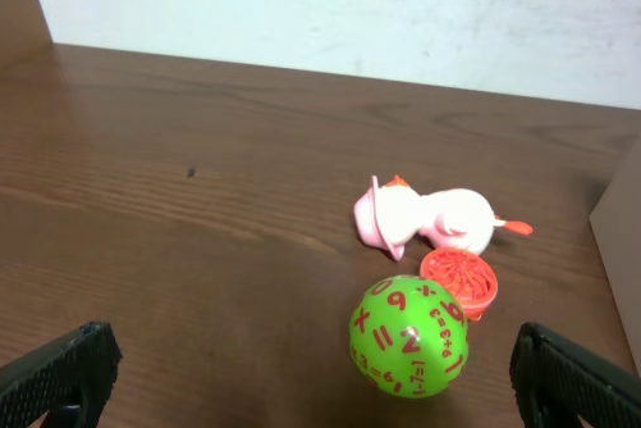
If this photo were rotated 90 degrees counterclockwise, would the pink-white duck toy end up nearer the bottom or top? Return JSON.
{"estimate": "top"}
After spinning the image a full circle, would the pink-white duck toy lie right or left of centre? Return JSON.
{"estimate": "right"}
